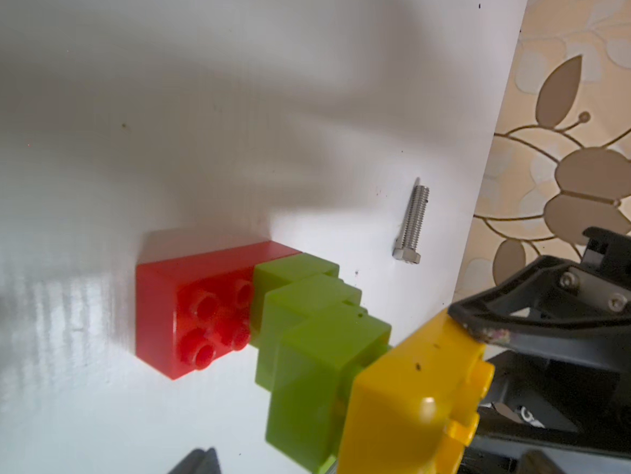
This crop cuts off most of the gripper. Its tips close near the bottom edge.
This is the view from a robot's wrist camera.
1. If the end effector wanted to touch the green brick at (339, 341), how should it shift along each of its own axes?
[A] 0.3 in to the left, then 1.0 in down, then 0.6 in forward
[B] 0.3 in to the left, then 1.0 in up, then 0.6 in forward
B
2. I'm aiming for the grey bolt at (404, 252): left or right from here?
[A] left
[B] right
B
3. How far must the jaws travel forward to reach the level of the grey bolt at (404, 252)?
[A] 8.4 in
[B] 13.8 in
A
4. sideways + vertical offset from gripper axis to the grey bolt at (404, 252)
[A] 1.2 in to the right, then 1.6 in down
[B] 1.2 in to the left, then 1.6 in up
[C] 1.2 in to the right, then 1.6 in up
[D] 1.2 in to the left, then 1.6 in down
A
